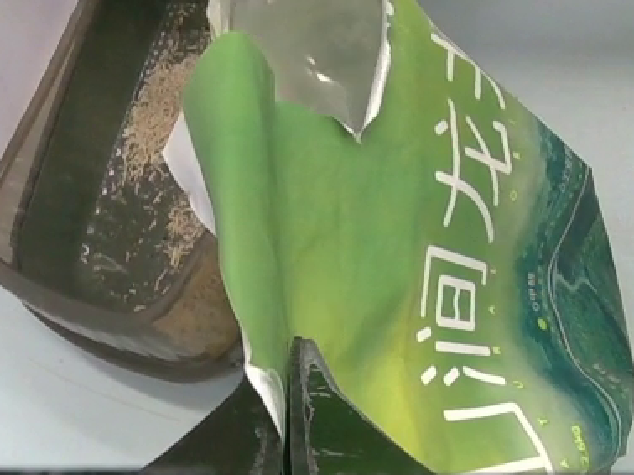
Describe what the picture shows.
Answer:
A dark gripper holds the edge of a torn green bag with white Chinese characters, beside a clear container with some tan bits inside, on a pale surface.
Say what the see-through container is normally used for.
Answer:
Holding or storing things
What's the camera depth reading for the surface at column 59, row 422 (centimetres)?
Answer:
53.0 cm
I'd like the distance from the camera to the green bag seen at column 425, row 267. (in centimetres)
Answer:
18.5 cm
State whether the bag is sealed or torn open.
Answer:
The bag is torn open.
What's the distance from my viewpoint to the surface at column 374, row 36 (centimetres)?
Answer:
18.2 cm
